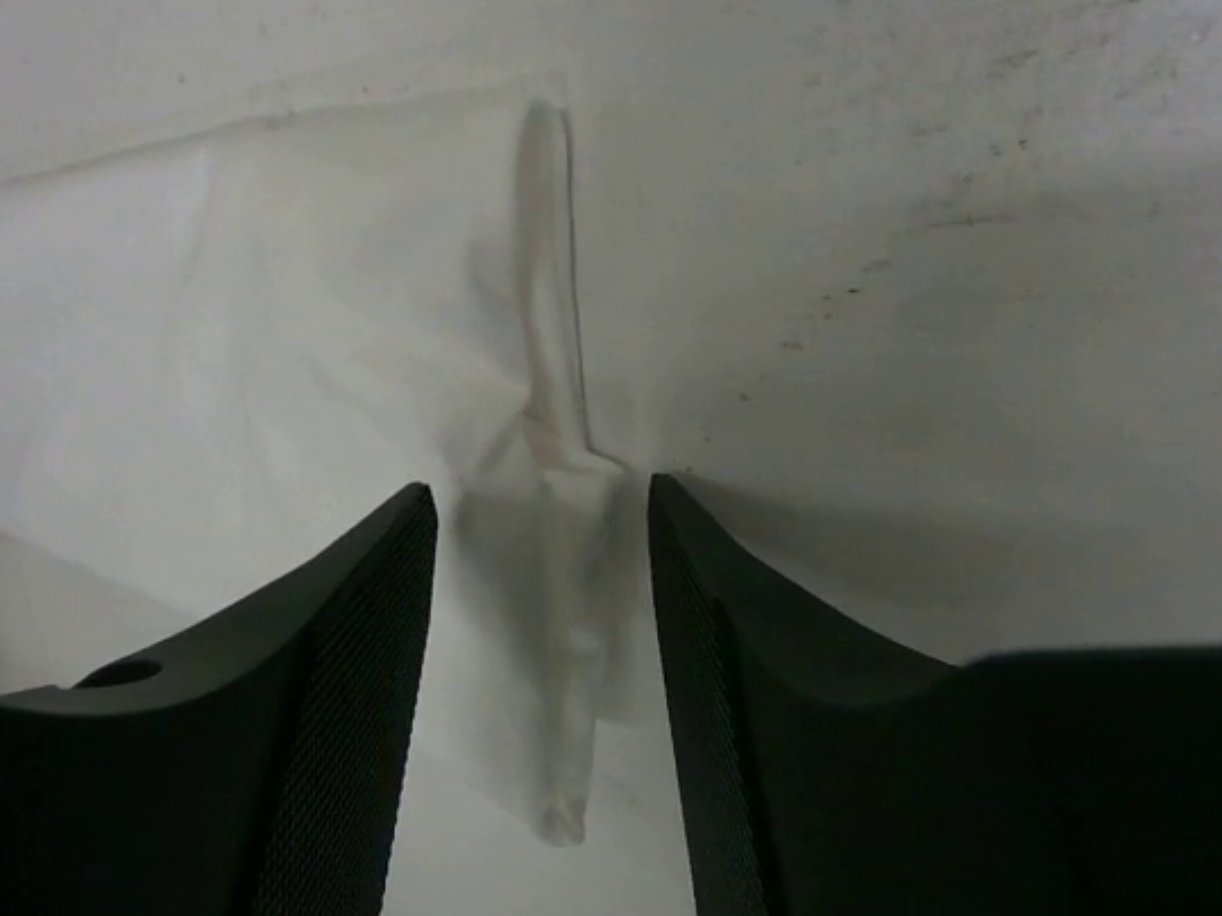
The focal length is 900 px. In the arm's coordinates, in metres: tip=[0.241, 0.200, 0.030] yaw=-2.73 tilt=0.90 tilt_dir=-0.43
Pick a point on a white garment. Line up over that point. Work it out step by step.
White garment: pixel (171, 361)
Where the gripper would land: (578, 481)
Offset right in the image ≈ -0.143 m
Offset up in the image ≈ 0.002 m
Image right, in the arm's axes = (cos(yaw), sin(yaw)) = (cos(-2.73), sin(-2.73)) = (-0.916, -0.400)
Image up, in the arm's axes = (-sin(yaw), cos(yaw)) = (0.400, -0.916)
Move = offset right * image right + offset up * image up = -0.143 * (-0.916, -0.400) + 0.002 * (0.400, -0.916) = (0.132, 0.055) m
New position = tip + move = (0.241, 0.200) + (0.132, 0.055) = (0.373, 0.255) m
Distance to move = sqrt(0.132^2 + 0.055^2) = 0.143 m
Already lined up (within 0.02 m)? 0.143 >= 0.02, so no
